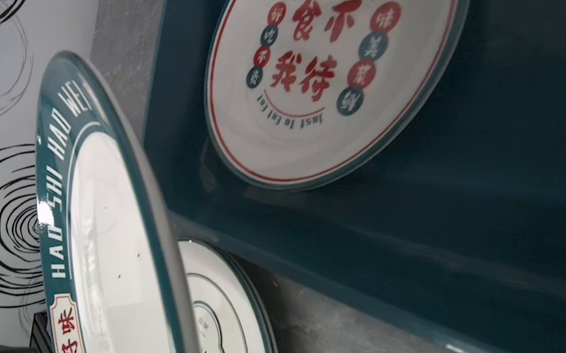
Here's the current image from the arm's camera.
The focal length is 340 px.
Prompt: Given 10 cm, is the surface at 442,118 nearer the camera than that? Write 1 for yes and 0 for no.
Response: 0

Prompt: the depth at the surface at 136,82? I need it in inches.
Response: 17.6 in

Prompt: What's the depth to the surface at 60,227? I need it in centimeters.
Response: 16.9 cm

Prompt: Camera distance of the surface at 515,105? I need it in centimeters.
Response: 19.8 cm

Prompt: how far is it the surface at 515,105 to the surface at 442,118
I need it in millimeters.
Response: 29 mm

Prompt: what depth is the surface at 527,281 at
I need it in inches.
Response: 7.3 in

